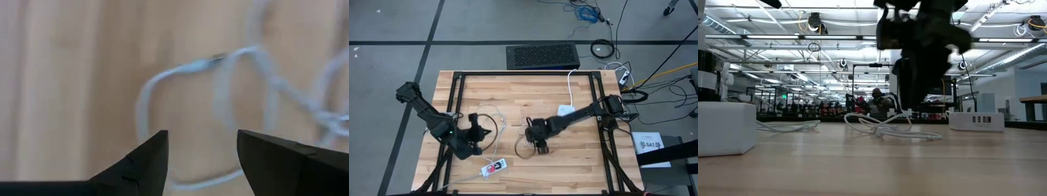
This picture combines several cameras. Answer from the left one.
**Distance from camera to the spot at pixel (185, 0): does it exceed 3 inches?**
yes

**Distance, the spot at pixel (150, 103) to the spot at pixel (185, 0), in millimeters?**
79 millimeters

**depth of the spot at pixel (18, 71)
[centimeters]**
15.8 centimeters

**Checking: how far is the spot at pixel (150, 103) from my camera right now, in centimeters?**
15.4 centimeters

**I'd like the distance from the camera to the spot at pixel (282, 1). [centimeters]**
14.7 centimeters

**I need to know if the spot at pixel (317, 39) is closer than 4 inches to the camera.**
no

